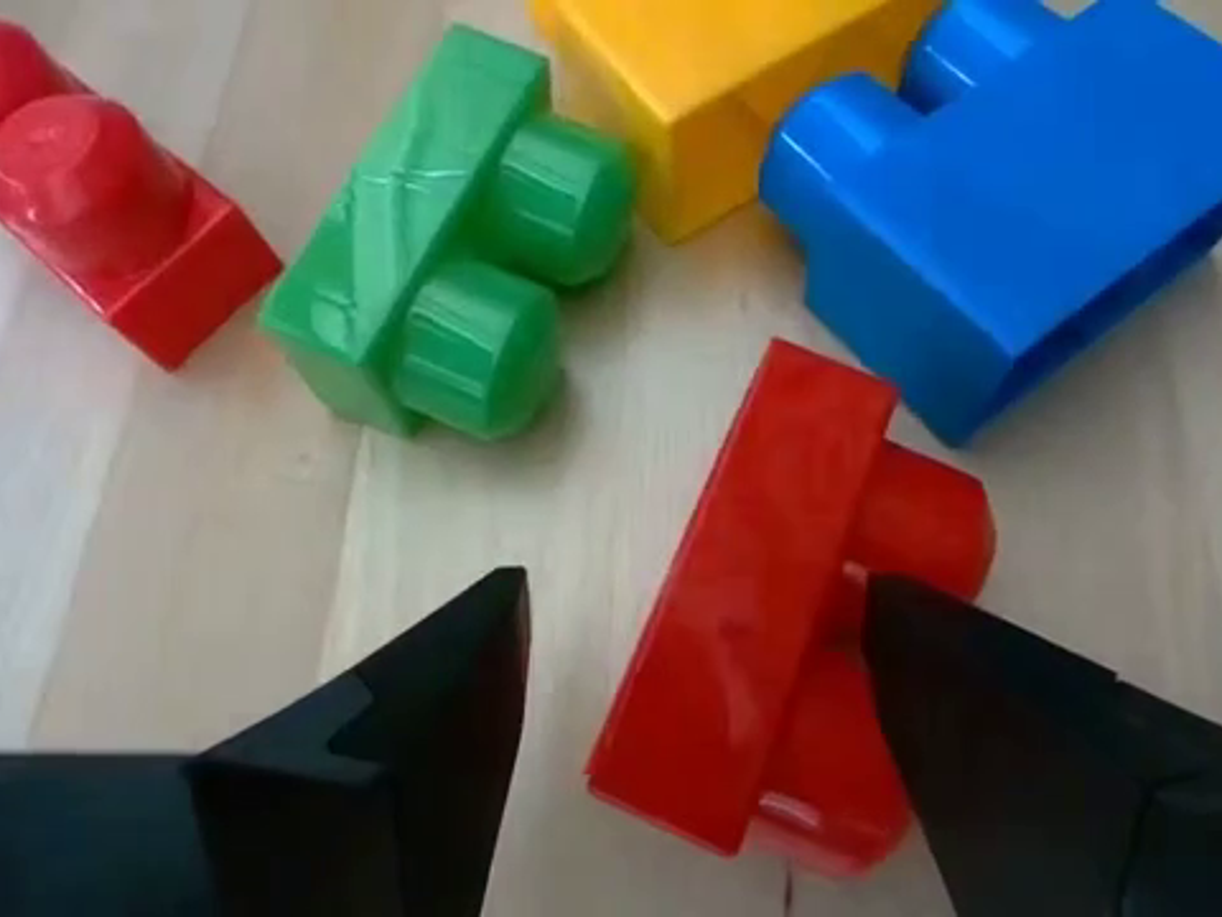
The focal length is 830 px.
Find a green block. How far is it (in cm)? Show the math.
Position in the image: (474, 220)
Opposite edges: (362, 419), (558, 119)
Size in the image = √((558 - 362)² + (419 - 119)²) = 358 px
Real size ≈ 5.7 cm
Depth = focal length × real size / size in the image = 830 × 5.7 / 358 = 13.2 cm
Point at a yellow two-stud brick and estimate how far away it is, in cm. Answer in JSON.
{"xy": [688, 72], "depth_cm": 12.5}
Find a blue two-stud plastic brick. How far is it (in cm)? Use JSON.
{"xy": [1006, 199], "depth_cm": 10.7}
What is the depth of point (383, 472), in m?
0.134
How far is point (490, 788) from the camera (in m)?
0.086
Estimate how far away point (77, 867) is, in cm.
3.6
